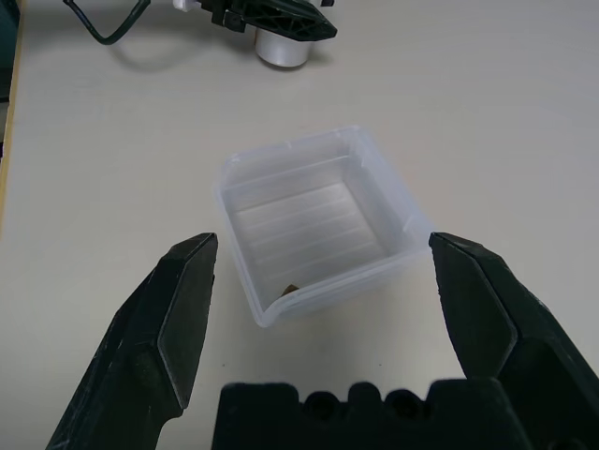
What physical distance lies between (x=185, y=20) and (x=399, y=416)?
392mm

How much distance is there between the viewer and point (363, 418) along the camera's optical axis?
0.187 ft

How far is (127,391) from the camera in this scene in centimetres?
7.1

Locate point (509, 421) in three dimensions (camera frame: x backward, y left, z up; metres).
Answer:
(-0.056, -0.033, -0.030)

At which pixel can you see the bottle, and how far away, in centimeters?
[282, 49], 32.1 centimeters

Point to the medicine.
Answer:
(291, 288)

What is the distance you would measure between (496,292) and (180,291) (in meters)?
0.076

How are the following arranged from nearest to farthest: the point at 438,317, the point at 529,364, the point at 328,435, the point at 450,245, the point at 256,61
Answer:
the point at 328,435 → the point at 529,364 → the point at 450,245 → the point at 438,317 → the point at 256,61

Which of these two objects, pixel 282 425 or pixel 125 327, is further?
pixel 125 327

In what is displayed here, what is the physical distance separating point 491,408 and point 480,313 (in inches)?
1.46

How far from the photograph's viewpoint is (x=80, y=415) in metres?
0.063

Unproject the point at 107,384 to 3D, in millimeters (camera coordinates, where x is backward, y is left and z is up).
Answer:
(-67, 34, -29)

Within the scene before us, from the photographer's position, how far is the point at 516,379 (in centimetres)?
7.9

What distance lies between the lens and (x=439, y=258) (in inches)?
4.61

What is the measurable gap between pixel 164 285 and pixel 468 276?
0.079m

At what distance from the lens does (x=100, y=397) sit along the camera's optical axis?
0.065 m

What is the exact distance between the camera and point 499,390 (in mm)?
60

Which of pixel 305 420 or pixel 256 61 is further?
pixel 256 61

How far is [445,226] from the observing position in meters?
0.253
